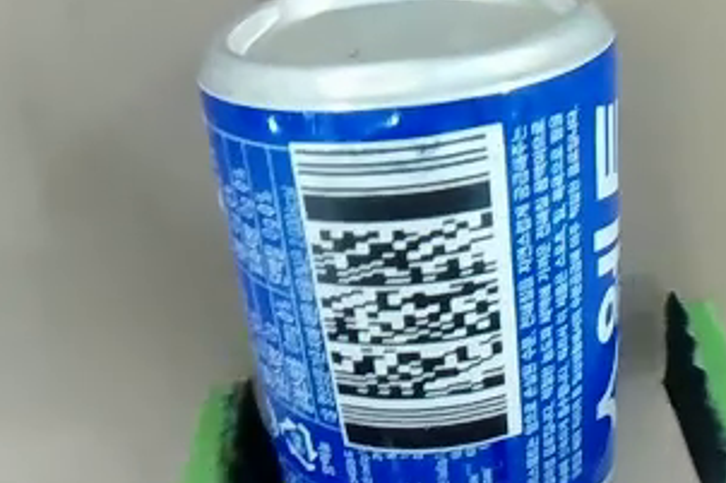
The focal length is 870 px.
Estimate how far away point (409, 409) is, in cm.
9.9
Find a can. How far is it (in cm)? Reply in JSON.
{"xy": [414, 121], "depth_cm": 8.8}
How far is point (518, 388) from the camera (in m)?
0.099
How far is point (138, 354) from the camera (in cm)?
15.4
